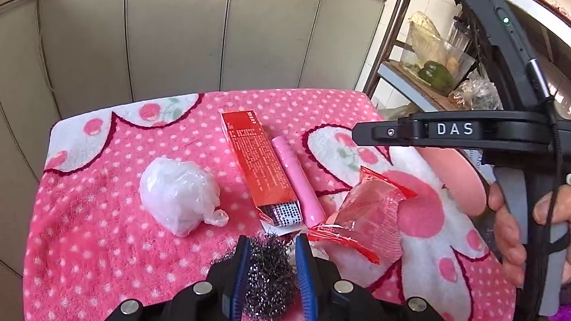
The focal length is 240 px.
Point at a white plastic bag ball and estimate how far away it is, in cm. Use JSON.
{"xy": [177, 197], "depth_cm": 16.4}
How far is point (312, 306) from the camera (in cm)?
7.3
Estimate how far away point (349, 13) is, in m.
0.91
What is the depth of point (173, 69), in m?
0.87
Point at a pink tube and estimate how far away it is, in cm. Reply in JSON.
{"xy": [297, 182], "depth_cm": 23.0}
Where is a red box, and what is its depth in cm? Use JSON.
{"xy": [258, 162], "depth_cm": 23.1}
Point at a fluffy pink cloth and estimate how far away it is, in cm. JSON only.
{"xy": [90, 269], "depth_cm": 14.8}
